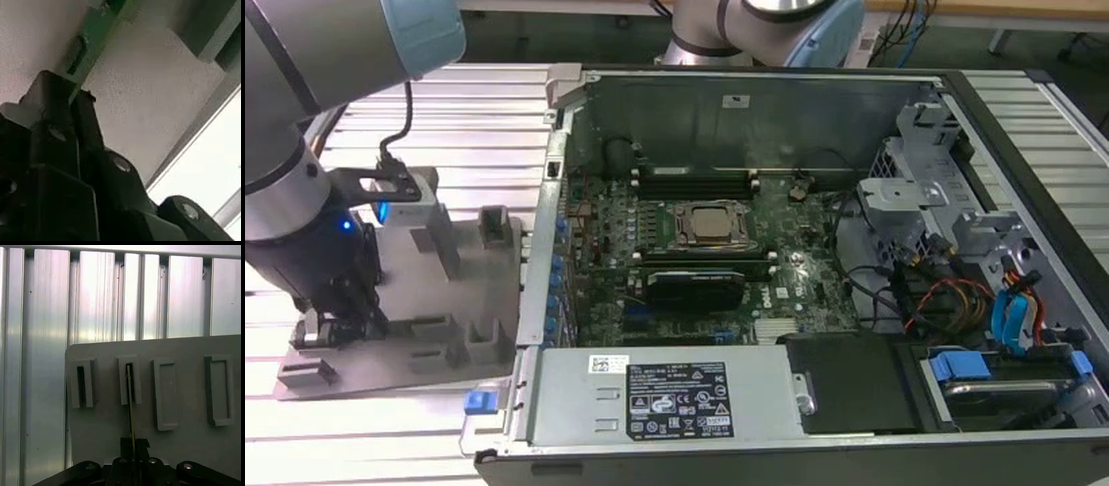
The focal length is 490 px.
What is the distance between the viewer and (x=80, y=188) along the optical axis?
0.330ft

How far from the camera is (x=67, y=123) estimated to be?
5.10 inches

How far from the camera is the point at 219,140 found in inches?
7.65

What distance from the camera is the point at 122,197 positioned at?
117 mm

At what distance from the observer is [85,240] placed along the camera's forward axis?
86 mm

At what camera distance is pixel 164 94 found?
0.172 m

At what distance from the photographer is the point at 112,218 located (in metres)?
0.111

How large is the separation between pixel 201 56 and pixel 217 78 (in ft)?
0.080

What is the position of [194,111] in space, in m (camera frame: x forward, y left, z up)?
(0.178, -0.025, 0.003)

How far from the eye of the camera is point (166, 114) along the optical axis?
0.177 m

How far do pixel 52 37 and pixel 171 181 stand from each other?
0.079 metres

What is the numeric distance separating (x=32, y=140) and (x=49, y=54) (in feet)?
0.168

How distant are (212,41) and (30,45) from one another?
56 mm

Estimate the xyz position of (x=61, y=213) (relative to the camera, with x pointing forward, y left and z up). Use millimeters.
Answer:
(89, 11, -17)

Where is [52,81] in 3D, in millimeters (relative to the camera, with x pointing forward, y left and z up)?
(150, 21, 12)

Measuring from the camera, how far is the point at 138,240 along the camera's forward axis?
0.324 feet
